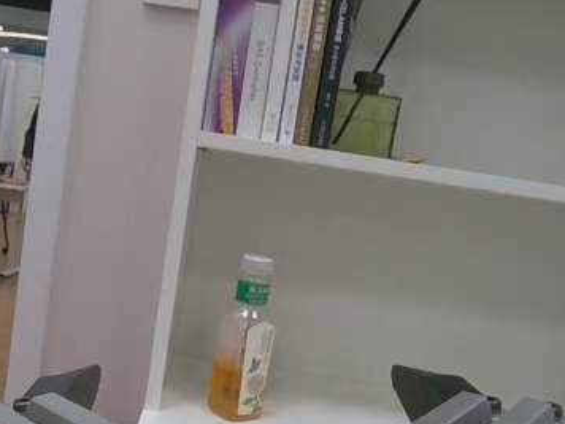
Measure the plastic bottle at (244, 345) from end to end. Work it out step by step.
Real size: about 19.4 cm
Edge pixels: (231, 420), (260, 256)
Apparent size = sqrt((260 - 231)^2 + (420 - 256)^2) = 167 px
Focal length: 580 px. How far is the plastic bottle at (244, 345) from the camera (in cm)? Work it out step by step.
Depth = focal length * real size / apparent size = 580 * 19.4 / 167 = 67.4 cm
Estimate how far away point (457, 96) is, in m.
0.834
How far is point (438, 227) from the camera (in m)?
0.850
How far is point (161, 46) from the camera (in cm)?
84.3
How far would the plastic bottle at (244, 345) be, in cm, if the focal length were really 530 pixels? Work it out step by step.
Depth = focal length * real size / apparent size = 530 * 19.4 / 167 = 61.6 cm
